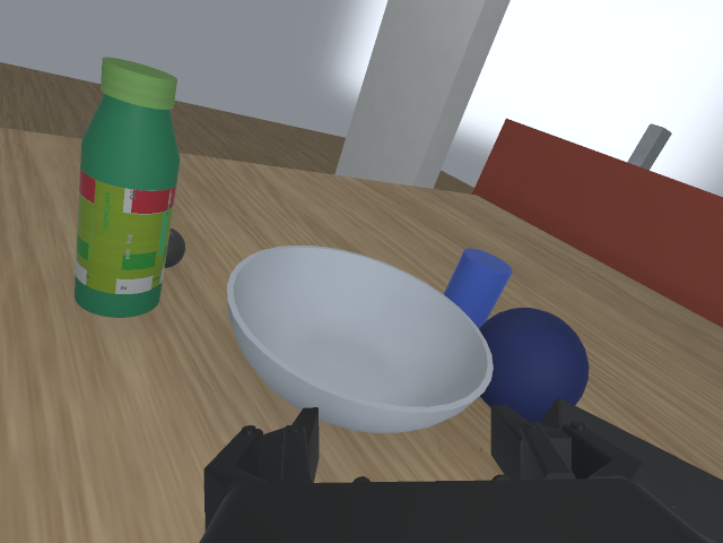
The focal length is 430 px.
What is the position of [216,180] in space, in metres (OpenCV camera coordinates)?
(-0.157, -0.098, 0.460)

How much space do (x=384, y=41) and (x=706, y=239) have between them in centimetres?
106.0

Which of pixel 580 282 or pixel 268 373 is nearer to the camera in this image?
pixel 268 373

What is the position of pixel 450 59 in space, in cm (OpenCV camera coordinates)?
(23.7, -56.5, 113.6)

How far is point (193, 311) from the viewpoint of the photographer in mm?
250

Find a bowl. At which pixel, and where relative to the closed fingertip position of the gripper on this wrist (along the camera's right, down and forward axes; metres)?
(356,338), offset (-0.020, -0.020, 0.105)

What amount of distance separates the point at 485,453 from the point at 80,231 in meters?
0.233

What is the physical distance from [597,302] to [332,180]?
0.383 metres

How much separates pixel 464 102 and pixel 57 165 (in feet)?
3.507

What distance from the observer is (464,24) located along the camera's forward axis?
1.098 m

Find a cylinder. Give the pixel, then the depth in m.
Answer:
(478, 284), 0.288 m

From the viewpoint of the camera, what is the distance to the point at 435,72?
1175 millimetres

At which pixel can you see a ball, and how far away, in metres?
(533, 362), 0.222 metres

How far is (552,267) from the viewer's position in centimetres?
59.1

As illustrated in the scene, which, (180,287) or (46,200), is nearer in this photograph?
(180,287)

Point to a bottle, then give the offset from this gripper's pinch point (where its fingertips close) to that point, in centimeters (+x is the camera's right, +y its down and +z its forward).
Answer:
(127, 191), offset (-12.5, -9.9, 2.8)

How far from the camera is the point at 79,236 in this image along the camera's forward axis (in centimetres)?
20.9

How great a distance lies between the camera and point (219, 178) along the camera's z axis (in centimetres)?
46.9

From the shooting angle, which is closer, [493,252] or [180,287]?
[180,287]

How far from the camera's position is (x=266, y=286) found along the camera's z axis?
0.821ft

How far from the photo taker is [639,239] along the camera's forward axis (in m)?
0.674
